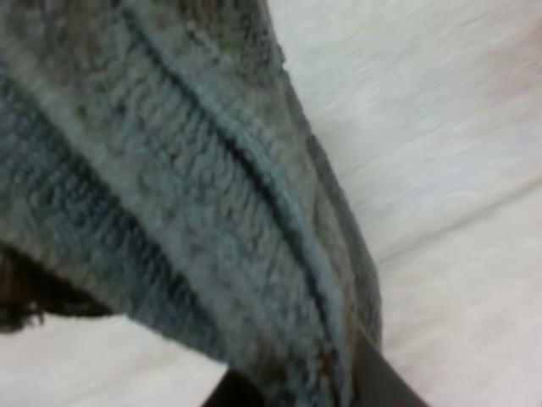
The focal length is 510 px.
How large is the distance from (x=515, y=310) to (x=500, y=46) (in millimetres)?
163

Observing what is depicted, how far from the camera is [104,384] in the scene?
0.244 meters

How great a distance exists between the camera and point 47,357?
9.10 inches

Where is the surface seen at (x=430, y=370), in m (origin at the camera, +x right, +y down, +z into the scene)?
(0.090, 0.096, 0.316)

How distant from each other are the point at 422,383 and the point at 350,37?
20.6cm

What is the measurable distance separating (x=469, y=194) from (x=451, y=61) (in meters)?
0.075

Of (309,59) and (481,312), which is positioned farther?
(481,312)

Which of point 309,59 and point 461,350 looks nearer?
point 309,59

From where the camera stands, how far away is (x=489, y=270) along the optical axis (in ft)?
1.037

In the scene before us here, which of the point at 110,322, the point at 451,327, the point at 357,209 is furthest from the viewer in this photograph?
the point at 451,327

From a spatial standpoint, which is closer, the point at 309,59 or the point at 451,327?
the point at 309,59

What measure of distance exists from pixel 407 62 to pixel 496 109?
2.57 inches

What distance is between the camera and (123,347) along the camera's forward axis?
0.243 m

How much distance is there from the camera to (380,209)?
278 mm

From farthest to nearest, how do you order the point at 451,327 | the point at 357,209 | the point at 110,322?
the point at 451,327, the point at 357,209, the point at 110,322

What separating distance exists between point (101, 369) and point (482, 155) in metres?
0.231

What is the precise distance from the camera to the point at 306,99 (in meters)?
0.249

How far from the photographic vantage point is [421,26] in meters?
0.265

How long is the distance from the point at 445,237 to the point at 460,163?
0.043 meters

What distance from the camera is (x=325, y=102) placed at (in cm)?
25.4

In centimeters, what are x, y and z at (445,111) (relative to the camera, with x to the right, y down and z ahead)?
(8.9, -5.5, 28.1)

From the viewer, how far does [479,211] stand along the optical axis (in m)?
0.304

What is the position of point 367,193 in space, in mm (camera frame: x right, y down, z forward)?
(45, -10, 273)
